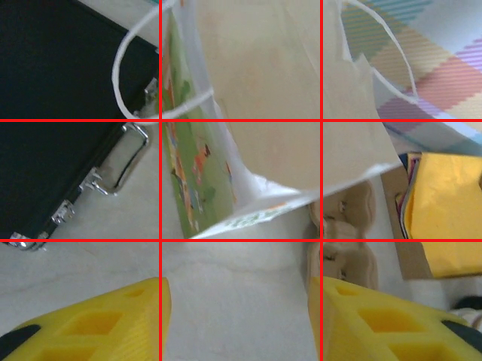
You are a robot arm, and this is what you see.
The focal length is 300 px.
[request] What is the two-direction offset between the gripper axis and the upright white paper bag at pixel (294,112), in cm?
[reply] 3.6 centimeters to the right / 3.0 centimeters up.
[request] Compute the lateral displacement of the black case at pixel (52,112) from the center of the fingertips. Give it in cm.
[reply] 21.1 centimeters to the left.
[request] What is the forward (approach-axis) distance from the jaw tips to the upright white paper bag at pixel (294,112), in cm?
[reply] Approx. 11.7 centimeters.
